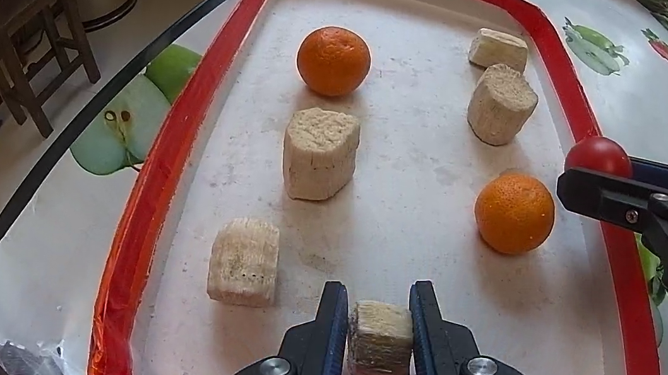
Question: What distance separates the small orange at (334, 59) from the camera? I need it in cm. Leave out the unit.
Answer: 17.4

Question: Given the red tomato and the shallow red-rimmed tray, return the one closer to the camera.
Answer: shallow red-rimmed tray

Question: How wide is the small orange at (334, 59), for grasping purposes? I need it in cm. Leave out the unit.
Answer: 3.6

